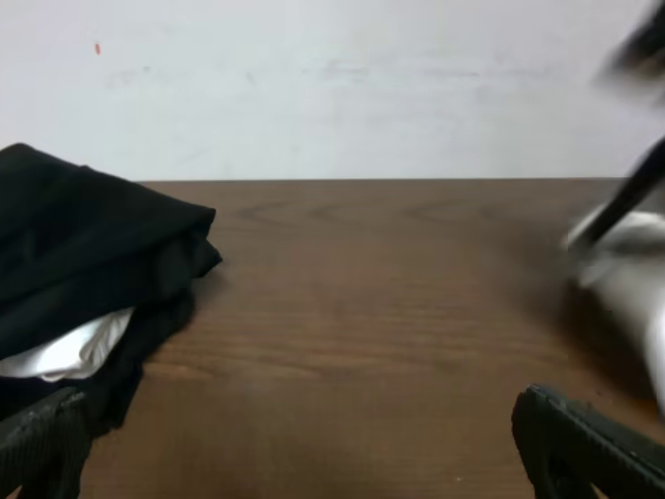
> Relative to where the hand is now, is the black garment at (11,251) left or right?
left
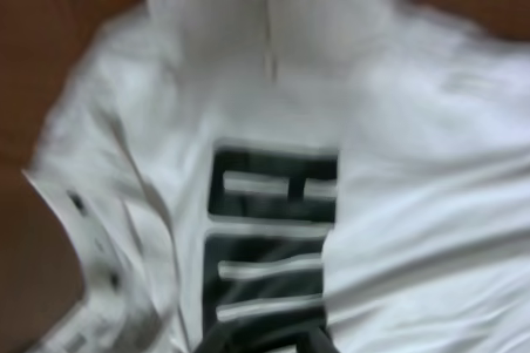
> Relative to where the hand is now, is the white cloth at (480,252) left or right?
right
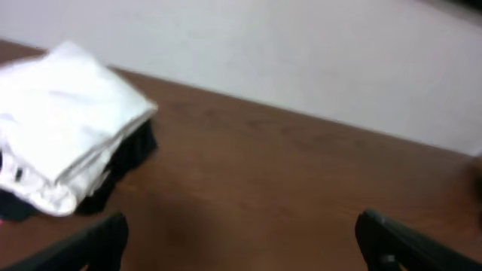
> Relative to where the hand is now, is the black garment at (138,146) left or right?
left
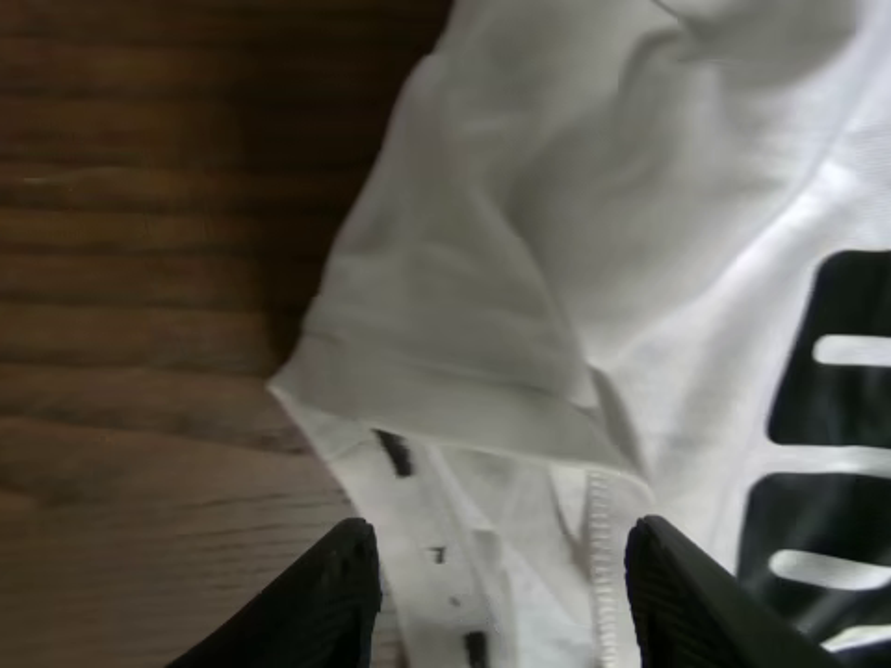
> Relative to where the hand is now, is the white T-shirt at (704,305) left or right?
right
